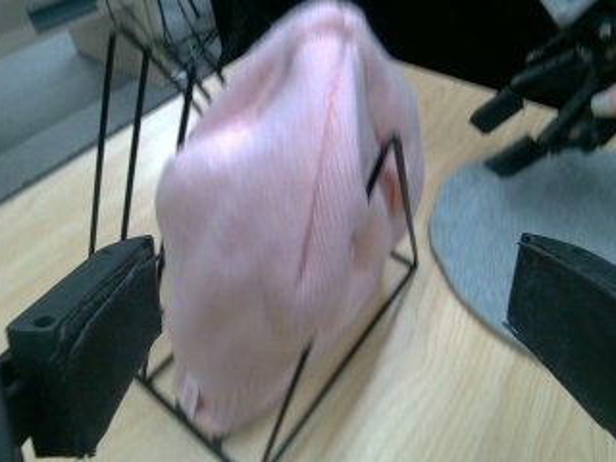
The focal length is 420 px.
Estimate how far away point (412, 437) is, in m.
0.24
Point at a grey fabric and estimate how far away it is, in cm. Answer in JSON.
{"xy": [607, 201], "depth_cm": 36.0}
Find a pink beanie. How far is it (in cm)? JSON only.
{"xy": [278, 237], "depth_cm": 13.2}
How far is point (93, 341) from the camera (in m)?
0.07
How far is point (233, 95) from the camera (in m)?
0.16
